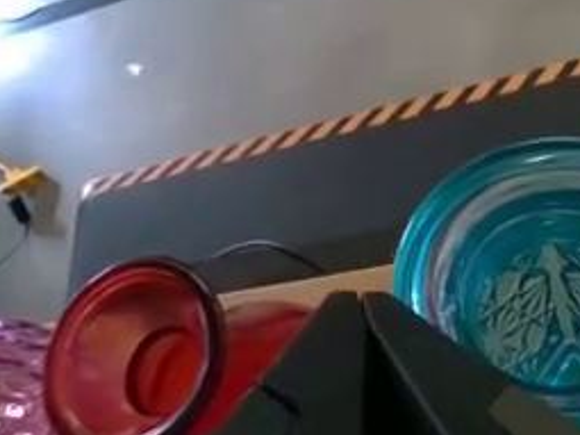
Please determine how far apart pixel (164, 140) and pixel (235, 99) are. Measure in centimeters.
I'd say 19.0 cm.
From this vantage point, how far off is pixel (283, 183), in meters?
About 1.493 m.
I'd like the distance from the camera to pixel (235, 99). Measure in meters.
That's 1.661 m.
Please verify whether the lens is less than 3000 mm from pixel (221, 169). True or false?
true
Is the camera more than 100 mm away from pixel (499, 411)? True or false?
false
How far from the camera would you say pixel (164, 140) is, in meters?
1.696 m.
